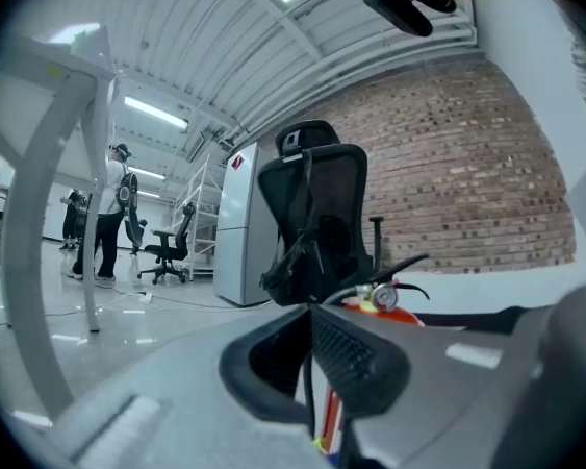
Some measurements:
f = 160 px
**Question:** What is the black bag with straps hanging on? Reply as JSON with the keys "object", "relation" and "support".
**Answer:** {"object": "black bag", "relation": "hanging on", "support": "office chair"}

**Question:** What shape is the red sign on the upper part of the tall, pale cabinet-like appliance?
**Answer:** The red sign is diamond-shaped.

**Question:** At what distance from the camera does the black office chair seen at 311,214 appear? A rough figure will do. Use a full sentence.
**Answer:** From where the picture was taken, the black office chair seen at 311,214 is about 512 mm away.

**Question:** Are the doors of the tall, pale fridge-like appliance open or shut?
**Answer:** The doors of the appliance are shut.

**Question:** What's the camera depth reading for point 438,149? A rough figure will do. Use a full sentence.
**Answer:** Point 438,149 appears at a camera distance of 798 mm.

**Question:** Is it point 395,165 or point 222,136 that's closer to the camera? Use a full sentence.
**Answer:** From the camera's viewpoint, the closer of point 395,165 and point 222,136 is point 395,165.

